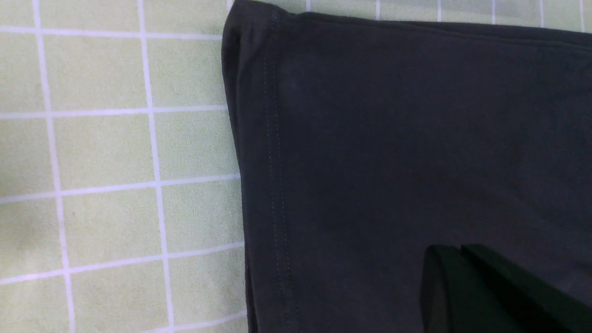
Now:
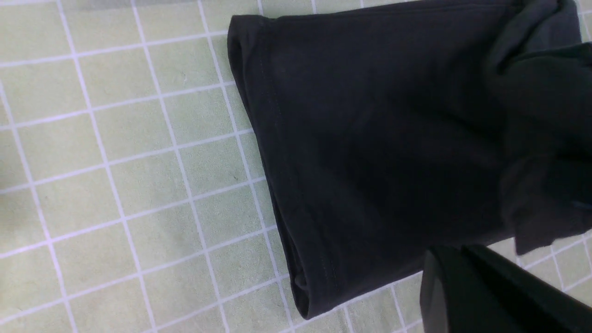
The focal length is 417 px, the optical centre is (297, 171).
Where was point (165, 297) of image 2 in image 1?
out of view
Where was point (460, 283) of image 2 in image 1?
on the gripper
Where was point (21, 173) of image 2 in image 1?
[48, 177]
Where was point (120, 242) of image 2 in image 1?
[155, 285]
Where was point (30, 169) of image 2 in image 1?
[60, 174]
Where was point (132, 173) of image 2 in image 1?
[186, 199]
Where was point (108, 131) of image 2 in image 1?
[168, 140]
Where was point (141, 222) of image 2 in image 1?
[185, 263]
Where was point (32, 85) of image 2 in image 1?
[83, 63]
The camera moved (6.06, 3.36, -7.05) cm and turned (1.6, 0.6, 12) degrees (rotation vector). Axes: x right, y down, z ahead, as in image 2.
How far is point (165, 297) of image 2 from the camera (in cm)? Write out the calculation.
In image 1: out of view, so can't triangulate
Depth ~ 30.4 cm
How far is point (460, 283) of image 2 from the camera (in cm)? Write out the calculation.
In image 1: it moves with the camera, so can't triangulate
Depth ~ 9.6 cm
